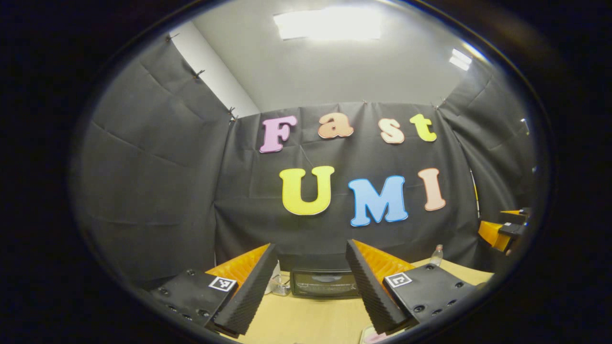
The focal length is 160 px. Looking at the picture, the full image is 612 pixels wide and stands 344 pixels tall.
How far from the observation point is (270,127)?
1237 mm

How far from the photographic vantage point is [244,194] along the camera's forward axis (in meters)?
0.999

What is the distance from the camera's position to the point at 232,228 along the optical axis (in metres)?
0.919

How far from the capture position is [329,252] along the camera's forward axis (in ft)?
2.558

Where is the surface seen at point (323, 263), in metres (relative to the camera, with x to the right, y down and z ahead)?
(0.101, 0.617, 0.759)

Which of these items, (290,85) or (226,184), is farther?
(290,85)

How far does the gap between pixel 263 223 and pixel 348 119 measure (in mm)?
1054

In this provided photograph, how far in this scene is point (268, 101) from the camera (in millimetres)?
2394

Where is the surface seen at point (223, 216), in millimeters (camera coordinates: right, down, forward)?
(-593, 364, 947)

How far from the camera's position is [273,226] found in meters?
0.894

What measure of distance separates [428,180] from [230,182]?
1.413 metres

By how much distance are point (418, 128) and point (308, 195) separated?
1.064 m

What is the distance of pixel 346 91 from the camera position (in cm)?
207.6

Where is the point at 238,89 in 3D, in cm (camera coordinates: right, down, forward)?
(-106.0, -149.5, 192.4)

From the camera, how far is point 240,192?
1008 mm

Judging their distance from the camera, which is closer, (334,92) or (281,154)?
(281,154)

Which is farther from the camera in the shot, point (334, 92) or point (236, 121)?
point (334, 92)

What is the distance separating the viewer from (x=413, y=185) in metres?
0.814

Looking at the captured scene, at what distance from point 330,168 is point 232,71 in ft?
7.844

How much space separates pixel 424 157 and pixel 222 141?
161.4cm

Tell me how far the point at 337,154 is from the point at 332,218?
1.543 feet

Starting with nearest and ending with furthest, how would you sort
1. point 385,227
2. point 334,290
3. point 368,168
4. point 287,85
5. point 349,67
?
point 334,290 → point 385,227 → point 368,168 → point 349,67 → point 287,85

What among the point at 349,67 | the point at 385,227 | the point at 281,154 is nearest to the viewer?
the point at 385,227
